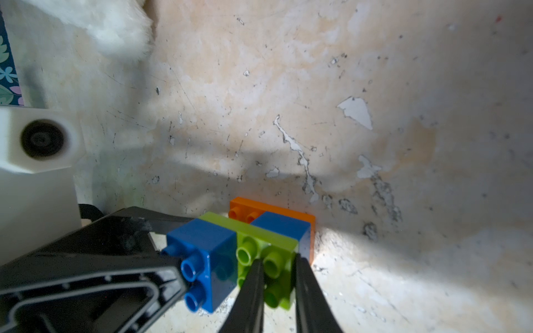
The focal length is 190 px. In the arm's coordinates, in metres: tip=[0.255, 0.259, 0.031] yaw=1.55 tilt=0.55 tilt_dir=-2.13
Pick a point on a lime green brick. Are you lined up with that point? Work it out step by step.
Lime green brick: pixel (268, 245)
Going straight down, the gripper lands at: (275, 269)
Offset right in the image: about 0.000 m
Offset up in the image: about 0.016 m
Image right, in the arm's axes = (cos(yaw), sin(yaw)) = (cos(1.55), sin(1.55)) = (0.021, 1.000)
Image up, in the arm's axes = (-sin(yaw), cos(yaw)) = (-1.000, 0.021)
Move = offset right * image right + offset up * image up = 0.000 * (0.021, 1.000) + 0.016 * (-1.000, 0.021) = (-0.016, 0.000) m
Target = tip + move = (0.255, 0.259) + (-0.016, 0.000) = (0.239, 0.259) m
Distance to move = sqrt((-0.016)^2 + 0.000^2) = 0.016 m
Lined up (within 0.02 m)? 0.016 < 0.02, so yes
